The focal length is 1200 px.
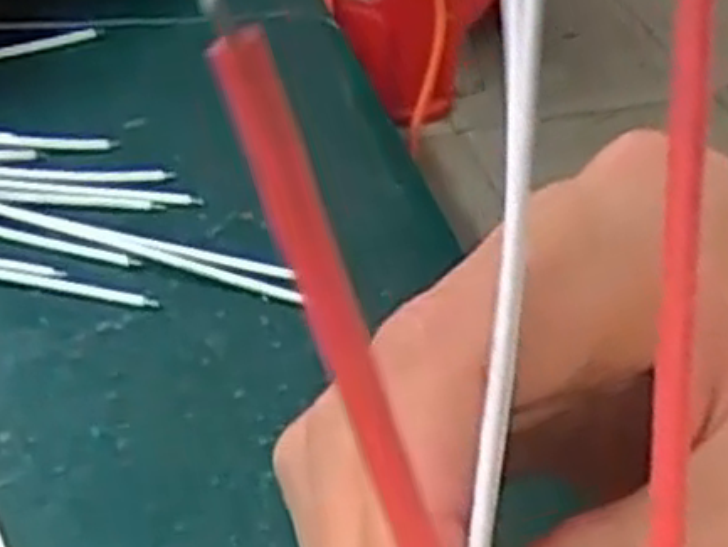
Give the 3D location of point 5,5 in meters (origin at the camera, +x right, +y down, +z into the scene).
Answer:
(-0.097, -0.072, 0.330)

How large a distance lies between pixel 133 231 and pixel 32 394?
52 millimetres

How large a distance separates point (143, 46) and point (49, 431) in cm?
13.4

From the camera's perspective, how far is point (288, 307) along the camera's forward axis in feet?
0.888

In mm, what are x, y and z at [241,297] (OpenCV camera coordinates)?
(-28, 6, 272)

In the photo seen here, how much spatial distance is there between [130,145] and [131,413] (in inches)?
3.62

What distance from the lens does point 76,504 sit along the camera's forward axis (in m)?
0.230

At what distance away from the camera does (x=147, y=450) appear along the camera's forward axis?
9.42 inches

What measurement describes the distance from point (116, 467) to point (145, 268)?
5.6cm

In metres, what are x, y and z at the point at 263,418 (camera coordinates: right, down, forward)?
(-0.021, 0.030, 0.246)

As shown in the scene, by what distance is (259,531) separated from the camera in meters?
0.225

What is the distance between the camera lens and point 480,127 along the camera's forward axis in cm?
157.6

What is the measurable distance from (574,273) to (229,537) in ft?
0.350

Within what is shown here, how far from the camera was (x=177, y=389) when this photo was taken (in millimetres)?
252

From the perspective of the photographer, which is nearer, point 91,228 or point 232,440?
point 232,440

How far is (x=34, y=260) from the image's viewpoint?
278 mm

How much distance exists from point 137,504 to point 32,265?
0.239ft

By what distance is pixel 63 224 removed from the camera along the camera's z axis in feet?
0.939

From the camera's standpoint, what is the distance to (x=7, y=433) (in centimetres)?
24.2
